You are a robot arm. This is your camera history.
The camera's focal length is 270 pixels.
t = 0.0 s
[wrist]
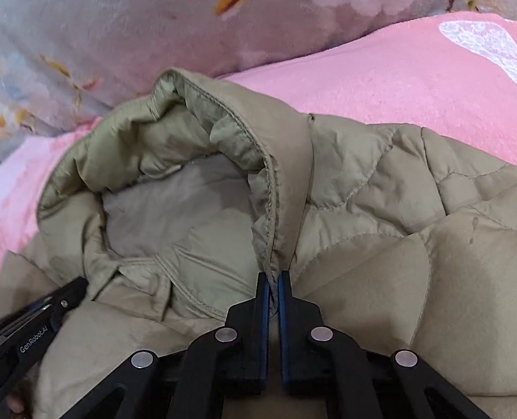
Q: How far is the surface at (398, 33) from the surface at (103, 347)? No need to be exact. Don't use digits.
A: Sixteen inches.
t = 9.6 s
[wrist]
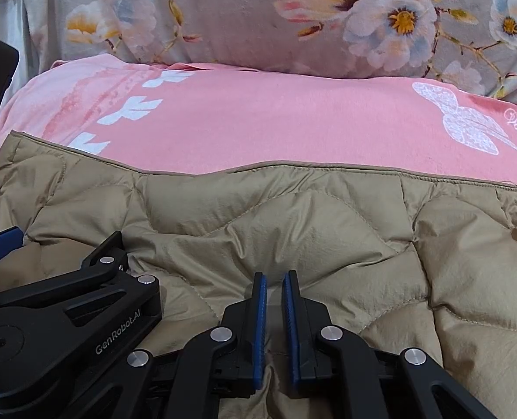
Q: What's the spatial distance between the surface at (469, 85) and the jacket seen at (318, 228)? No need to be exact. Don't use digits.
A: Twenty-seven inches.
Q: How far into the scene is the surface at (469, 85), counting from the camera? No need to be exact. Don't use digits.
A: Eighteen inches.
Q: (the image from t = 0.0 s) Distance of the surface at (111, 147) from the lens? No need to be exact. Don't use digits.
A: Seven inches.
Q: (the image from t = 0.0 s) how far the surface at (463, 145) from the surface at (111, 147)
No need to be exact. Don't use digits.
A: Nine inches.
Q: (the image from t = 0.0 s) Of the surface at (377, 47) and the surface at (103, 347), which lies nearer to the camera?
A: The surface at (103, 347).
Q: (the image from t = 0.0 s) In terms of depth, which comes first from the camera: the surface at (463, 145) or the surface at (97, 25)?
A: The surface at (463, 145).
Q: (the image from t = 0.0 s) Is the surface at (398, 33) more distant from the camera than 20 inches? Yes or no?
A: No.
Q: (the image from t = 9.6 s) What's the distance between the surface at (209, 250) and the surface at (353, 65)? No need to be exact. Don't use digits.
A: Twenty-two inches.
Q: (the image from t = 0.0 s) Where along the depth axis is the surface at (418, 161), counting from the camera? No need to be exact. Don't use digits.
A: Four inches.
